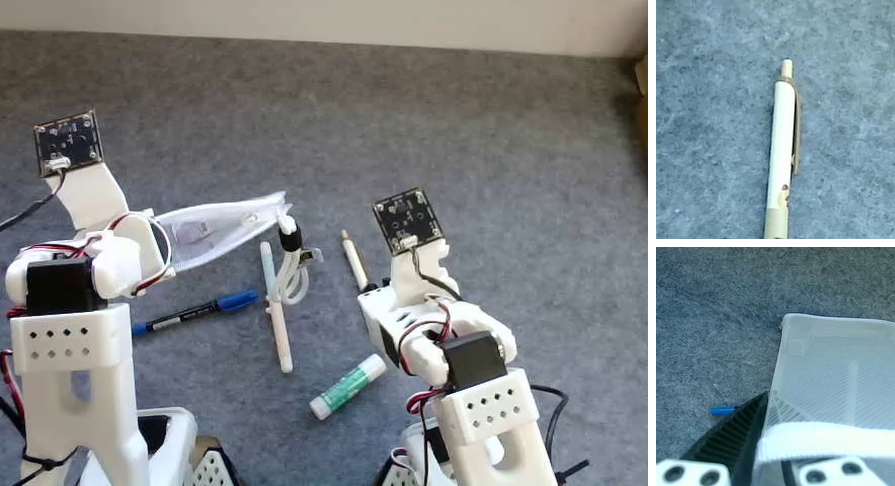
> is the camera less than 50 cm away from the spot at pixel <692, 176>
Yes
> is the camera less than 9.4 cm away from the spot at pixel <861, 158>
No
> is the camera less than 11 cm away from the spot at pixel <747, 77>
No
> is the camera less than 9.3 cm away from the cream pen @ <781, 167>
No
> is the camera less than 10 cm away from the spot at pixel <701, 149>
No
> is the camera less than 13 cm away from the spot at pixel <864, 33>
No
